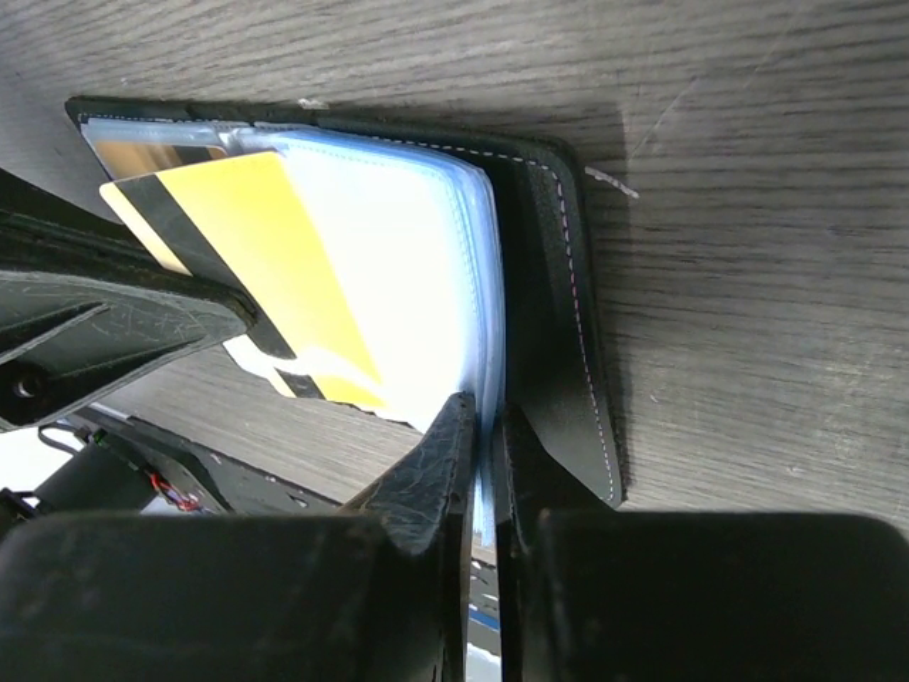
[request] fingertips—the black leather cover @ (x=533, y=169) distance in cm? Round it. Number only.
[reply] 7
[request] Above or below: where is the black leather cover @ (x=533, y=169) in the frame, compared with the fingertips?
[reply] above
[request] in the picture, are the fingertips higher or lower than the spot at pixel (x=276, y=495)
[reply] higher
